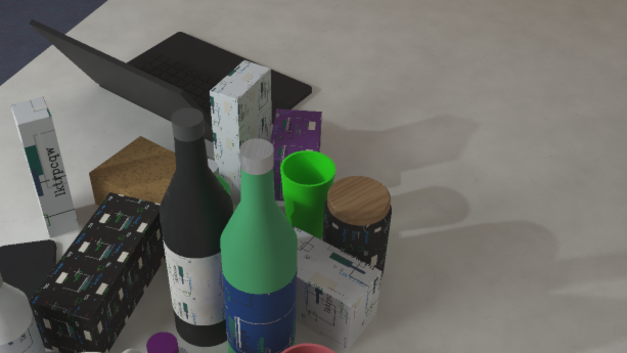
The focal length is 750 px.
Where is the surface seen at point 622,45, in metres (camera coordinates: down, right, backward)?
(-0.236, 0.556, -1.392)

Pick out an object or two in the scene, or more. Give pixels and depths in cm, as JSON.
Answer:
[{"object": "box", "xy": [333, 291], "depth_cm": 83.1}]

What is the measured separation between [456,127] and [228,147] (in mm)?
398

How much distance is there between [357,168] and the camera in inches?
43.75

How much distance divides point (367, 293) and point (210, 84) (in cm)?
54.2

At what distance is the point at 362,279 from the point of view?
84.4cm

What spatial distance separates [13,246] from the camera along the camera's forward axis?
0.96 m

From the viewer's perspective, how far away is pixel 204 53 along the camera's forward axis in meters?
1.31

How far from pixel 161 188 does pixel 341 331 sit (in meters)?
0.31

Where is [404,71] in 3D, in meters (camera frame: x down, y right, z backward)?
(-0.182, 0.156, -1.311)

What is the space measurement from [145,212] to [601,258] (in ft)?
1.92

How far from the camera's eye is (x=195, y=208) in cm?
73.3

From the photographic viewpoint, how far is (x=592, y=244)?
1.01 m

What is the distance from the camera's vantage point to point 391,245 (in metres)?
1.00

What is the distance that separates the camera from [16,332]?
2.411 feet
